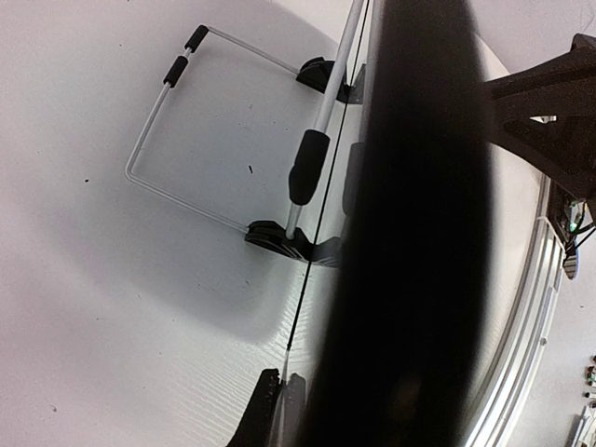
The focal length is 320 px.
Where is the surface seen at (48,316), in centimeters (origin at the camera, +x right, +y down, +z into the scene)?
(-16.5, 6.7, 16.6)

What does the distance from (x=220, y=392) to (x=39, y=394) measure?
135 millimetres

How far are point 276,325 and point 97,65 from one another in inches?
10.14

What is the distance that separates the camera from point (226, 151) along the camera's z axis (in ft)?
0.777

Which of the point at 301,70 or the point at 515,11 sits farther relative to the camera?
the point at 515,11

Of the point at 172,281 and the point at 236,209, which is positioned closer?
the point at 172,281

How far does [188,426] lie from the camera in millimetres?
182

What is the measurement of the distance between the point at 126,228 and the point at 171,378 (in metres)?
0.108

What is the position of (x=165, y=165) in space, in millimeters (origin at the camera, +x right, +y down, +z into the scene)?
(-91, -38, 218)

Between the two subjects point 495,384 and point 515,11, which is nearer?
point 495,384

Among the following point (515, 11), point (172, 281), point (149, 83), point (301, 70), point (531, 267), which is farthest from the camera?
point (515, 11)

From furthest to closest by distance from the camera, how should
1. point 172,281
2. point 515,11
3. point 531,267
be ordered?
point 515,11 → point 531,267 → point 172,281

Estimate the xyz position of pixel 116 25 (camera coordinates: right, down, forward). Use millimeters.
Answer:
(-160, -178, 226)

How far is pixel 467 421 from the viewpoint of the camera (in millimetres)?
261

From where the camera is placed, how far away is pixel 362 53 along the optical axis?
305mm

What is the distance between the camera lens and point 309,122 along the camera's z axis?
0.882ft

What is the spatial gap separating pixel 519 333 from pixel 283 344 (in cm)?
30.7

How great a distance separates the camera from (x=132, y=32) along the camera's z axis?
23.1 cm

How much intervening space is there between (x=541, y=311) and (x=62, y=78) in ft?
1.987

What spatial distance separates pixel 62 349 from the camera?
165 mm

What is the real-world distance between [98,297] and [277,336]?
0.426 ft

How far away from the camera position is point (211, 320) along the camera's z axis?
8.12 inches

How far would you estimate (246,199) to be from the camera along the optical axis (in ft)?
0.768
